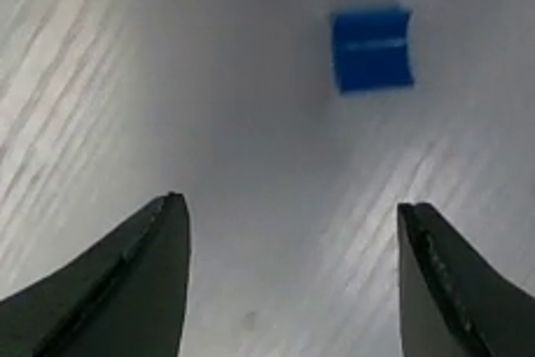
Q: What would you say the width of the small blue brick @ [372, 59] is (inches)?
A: Approximately 0.6 in.
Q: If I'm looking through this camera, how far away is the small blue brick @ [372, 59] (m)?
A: Looks like 0.188 m.
